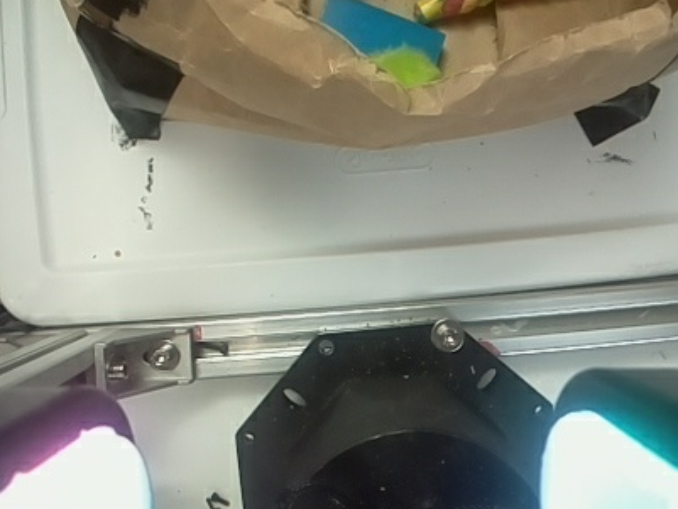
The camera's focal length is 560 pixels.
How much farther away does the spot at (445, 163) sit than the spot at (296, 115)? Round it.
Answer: 11 centimetres
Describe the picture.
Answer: A brown paper bag holding a few colourful items is held by black tape on a white plastic surface, with a metal rail, a black mount and two glowing gripper tips in front.
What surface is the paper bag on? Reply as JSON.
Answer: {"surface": "white plastic table"}
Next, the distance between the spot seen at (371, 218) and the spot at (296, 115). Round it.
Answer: 12 centimetres
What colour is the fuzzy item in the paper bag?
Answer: Bright lime green
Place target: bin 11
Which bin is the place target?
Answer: Bin 11
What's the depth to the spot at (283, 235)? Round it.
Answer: 29 centimetres
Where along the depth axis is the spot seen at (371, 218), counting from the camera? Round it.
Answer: 29 centimetres
